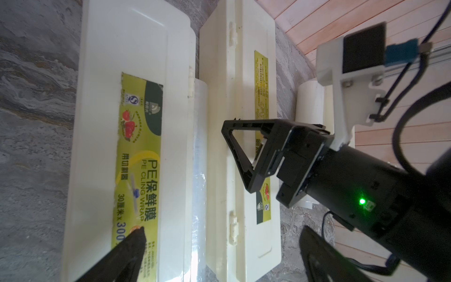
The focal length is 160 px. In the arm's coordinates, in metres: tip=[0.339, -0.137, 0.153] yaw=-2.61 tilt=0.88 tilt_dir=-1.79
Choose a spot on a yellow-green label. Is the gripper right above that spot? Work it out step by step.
Yellow-green label: at (137, 191)
Going straight down, the gripper lands at: (183, 214)
Gap right in the image ≈ -0.036 m
Gap up in the image ≈ 0.021 m
Image right, in the arm's axes = (cos(yaw), sin(yaw)) = (cos(-2.61), sin(-2.61)) = (-0.862, -0.507)
Image up, in the arm's axes = (-sin(yaw), cos(yaw)) = (0.507, -0.862)
Move = gap right * image right + gap up * image up = -0.036 * (-0.862, -0.507) + 0.021 * (0.507, -0.862) = (0.042, 0.000) m
New position = tip + move = (0.339, -0.137) + (0.042, 0.000) = (0.381, -0.137) m
Length of the move = sqrt(0.042^2 + 0.000^2) = 0.042 m
Lined up (within 0.02 m)? 0.042 >= 0.02, so no
